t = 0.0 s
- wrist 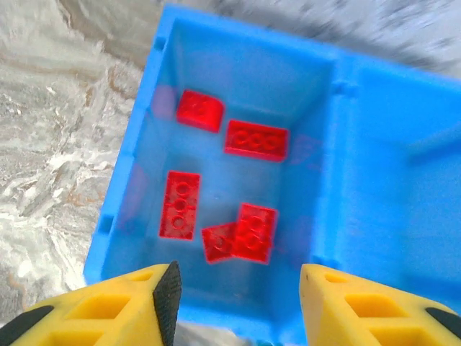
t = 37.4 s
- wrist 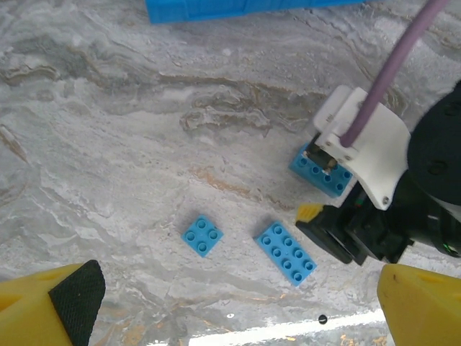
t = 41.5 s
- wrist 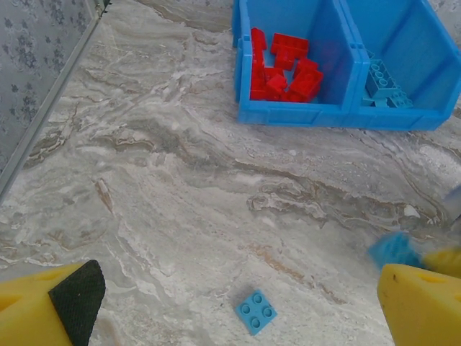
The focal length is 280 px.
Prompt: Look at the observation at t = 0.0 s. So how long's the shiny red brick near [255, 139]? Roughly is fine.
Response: ~6 centimeters.

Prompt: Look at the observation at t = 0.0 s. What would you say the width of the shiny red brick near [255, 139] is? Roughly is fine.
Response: ~3 centimeters.

